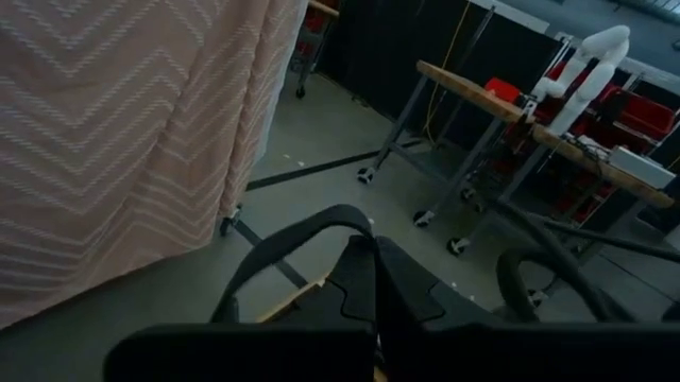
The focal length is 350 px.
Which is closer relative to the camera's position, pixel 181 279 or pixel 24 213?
pixel 24 213

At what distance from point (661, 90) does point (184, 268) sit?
4501 millimetres

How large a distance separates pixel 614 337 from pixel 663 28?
5.473 meters

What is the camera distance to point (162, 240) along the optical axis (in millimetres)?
1124

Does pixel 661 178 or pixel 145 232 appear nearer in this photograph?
pixel 145 232

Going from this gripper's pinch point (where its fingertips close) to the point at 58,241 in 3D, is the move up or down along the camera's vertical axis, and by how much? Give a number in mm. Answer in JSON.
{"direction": "down", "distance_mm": 97}

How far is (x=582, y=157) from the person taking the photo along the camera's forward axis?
1908 millimetres

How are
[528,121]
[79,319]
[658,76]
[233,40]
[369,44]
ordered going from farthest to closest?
[369,44], [658,76], [528,121], [79,319], [233,40]

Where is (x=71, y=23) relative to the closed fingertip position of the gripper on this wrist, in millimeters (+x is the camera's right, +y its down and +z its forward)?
(-498, -327, 504)

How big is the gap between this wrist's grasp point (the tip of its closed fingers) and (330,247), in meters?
1.850

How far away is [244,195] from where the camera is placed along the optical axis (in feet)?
6.652

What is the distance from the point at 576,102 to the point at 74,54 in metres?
2.236

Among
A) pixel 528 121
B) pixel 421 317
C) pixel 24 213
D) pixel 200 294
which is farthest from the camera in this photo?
pixel 528 121

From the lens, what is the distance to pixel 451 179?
2543 mm

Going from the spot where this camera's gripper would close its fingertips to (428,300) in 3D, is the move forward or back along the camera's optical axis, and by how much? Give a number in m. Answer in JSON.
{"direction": "back", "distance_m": 0.043}

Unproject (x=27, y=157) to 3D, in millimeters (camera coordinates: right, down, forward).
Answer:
(-627, -73, 676)

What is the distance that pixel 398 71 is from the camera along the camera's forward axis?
4721 millimetres

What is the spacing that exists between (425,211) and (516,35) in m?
2.679

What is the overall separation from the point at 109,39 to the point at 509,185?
7.156 ft

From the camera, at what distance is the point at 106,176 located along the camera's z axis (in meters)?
0.827

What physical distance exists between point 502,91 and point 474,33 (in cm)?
153.9

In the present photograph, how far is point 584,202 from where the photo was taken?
3011 mm

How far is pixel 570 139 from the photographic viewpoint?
2016 millimetres

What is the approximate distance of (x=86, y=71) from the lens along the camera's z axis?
676mm

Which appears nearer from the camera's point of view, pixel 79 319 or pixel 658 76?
pixel 79 319

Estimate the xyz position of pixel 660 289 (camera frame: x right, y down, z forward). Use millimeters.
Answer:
(3301, 988, 3528)

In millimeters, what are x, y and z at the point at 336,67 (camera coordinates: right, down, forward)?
(-90, -1954, 5288)
